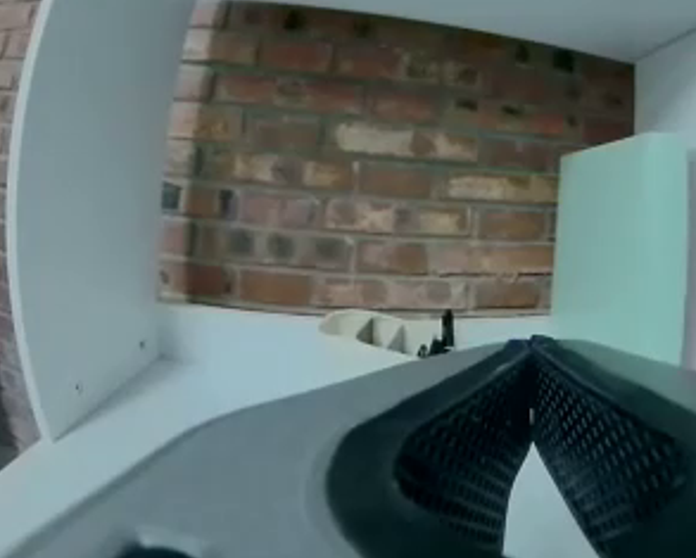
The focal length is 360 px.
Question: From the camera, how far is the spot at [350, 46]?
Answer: It's roughly 492 mm from the lens.

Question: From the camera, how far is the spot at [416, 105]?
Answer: It's roughly 500 mm from the lens.

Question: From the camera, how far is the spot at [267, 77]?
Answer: It's roughly 524 mm from the lens.

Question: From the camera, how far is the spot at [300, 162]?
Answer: It's roughly 547 mm from the lens.

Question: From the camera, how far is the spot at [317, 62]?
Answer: It's roughly 507 mm from the lens.

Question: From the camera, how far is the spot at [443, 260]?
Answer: It's roughly 552 mm from the lens.

